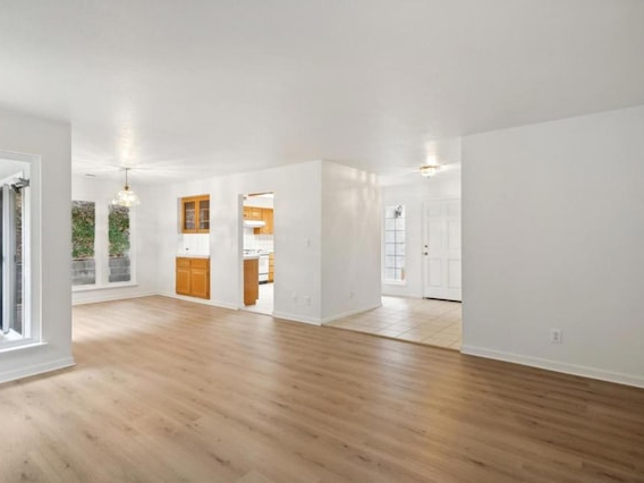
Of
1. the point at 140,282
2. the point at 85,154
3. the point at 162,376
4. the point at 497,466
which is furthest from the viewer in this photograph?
the point at 140,282

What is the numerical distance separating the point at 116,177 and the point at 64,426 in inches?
238

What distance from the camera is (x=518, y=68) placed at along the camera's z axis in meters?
2.66

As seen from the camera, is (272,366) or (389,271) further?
(389,271)

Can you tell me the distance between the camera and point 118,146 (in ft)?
15.6

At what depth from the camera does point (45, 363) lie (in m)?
3.59

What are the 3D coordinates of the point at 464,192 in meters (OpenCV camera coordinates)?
(1.72, -0.60, 4.38)

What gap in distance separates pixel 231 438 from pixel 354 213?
4542mm

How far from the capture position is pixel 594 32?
222 cm

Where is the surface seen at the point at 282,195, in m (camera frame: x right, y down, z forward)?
(-0.68, -0.80, 6.18)

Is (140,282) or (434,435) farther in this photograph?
(140,282)

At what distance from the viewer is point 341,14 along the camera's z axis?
1.98 m

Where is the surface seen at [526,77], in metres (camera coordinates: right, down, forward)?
(1.58, -1.27, 2.81)

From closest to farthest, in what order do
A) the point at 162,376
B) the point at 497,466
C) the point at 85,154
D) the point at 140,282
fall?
1. the point at 497,466
2. the point at 162,376
3. the point at 85,154
4. the point at 140,282

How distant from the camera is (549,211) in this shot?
3.84 m

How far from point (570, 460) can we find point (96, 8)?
12.4ft

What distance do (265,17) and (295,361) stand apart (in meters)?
3.26

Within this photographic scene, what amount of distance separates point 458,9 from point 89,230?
8.02 meters

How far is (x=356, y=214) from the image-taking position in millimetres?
6452

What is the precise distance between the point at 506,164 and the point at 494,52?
1.94 metres

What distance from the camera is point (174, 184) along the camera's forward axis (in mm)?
8077

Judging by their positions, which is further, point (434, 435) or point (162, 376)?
point (162, 376)

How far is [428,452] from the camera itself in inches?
89.7
